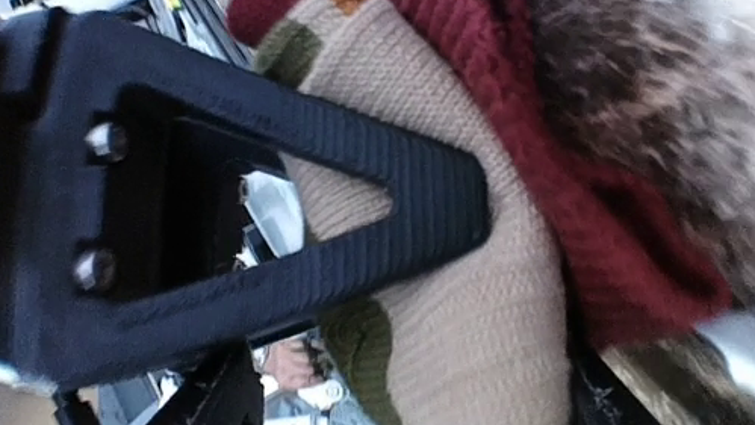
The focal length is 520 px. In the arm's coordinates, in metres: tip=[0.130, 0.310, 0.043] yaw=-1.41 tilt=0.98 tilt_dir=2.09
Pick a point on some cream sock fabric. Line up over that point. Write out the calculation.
Cream sock fabric: at (480, 363)
Spot straight below the gripper: (409, 326)
Gap right in the image ≈ 0.013 m
Gap up in the image ≈ 0.009 m (as if seen from straight overhead; perspective puts the point's pixel below the landing spot)
Image right, in the arm's axes = (cos(yaw), sin(yaw)) = (cos(-1.41), sin(-1.41)) = (0.160, -0.987)
Image up, in the arm's axes = (-sin(yaw), cos(yaw)) = (0.987, 0.160)
Move = gap right × image right + gap up × image up = 0.013 × (0.160, -0.987) + 0.009 × (0.987, 0.160) = (0.011, -0.011) m
Target = tip + move = (0.130, 0.310) + (0.011, -0.011) = (0.141, 0.299) m
Distance to move = √(0.011² + (-0.011)²) = 0.016 m
Lined up before the move (within 0.02 m)? 0.016 < 0.02, so yes
